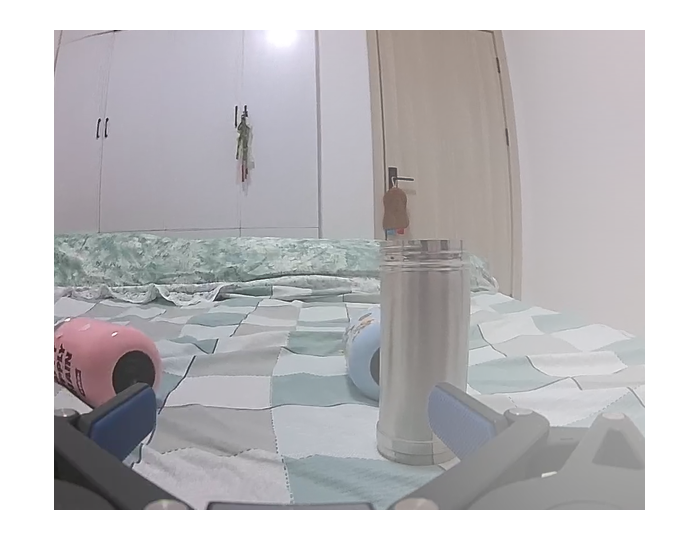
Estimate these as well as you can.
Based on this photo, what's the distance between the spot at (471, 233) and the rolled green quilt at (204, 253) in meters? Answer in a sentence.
The vector from the spot at (471, 233) to the rolled green quilt at (204, 253) has a length of 1.71 meters.

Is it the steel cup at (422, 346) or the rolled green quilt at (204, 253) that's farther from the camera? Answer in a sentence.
Comparing how far the steel cup at (422, 346) and the rolled green quilt at (204, 253) are from the camera, the farther is the rolled green quilt.

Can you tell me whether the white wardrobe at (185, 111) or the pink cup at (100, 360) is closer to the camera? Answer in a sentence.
Looking at the white wardrobe at (185, 111) and the pink cup at (100, 360), what sits nearer the lens is the pink cup.

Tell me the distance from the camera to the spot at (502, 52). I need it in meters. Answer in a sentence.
In camera coordinates, the spot at (502, 52) has a depth of 2.45 meters.

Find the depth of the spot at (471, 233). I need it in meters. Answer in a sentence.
From the viewpoint of this photo, the spot at (471, 233) is 2.46 meters away.

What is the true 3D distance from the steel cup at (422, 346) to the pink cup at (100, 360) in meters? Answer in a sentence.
In the real scene, the steel cup at (422, 346) and the pink cup at (100, 360) are separated by 0.25 meters, point to point.

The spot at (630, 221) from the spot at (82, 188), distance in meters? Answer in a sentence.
The spot at (630, 221) and the spot at (82, 188) are 2.89 meters apart.

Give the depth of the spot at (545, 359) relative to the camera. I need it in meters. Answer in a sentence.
The range from the camera to the spot at (545, 359) is 0.47 meters.

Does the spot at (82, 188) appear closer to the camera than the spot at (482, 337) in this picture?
no

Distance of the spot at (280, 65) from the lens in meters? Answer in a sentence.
The distance between the lens and the spot at (280, 65) is 2.28 meters.

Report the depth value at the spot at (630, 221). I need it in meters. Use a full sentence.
The distance between the camera and the spot at (630, 221) comes out to 1.59 meters.

